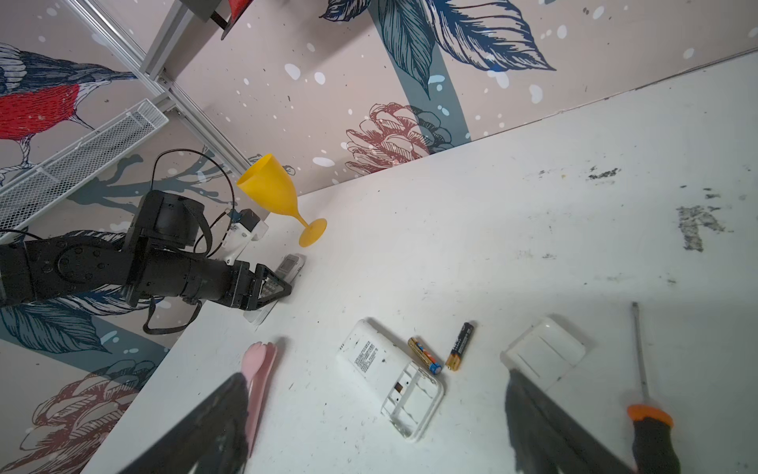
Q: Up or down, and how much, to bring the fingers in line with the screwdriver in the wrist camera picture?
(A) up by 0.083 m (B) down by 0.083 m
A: B
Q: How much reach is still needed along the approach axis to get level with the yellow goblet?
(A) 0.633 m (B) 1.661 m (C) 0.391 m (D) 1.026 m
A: C
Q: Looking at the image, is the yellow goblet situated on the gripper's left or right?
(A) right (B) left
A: B
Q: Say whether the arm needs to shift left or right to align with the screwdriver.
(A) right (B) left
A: A
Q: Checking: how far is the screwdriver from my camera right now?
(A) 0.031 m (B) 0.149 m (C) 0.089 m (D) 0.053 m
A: B
